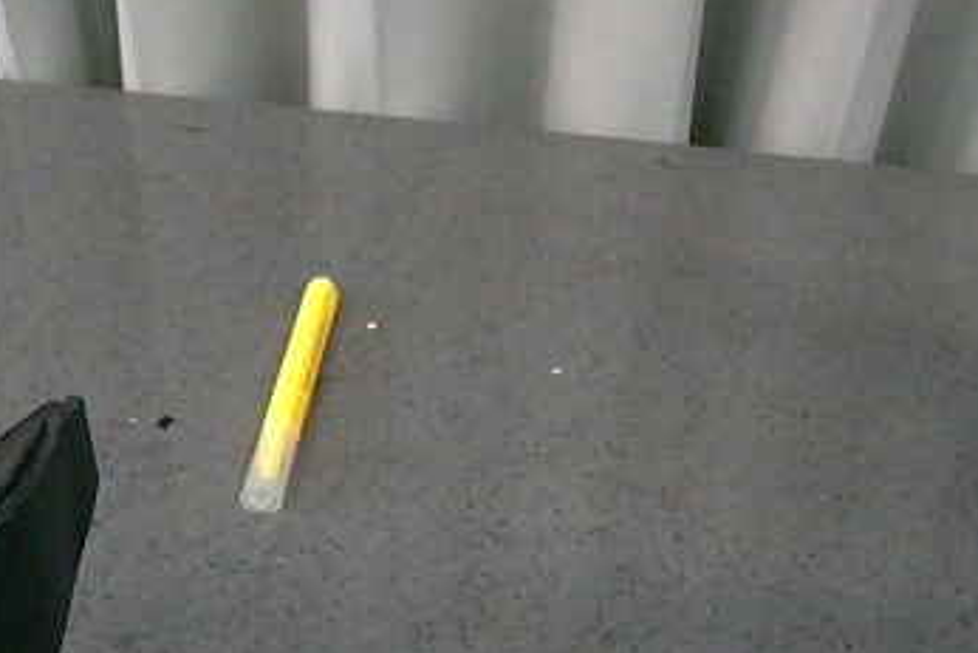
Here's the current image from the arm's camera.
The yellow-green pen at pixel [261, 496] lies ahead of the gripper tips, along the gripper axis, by 23 cm.
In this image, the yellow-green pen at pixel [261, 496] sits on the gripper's left.
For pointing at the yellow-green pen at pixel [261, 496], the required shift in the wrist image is down.
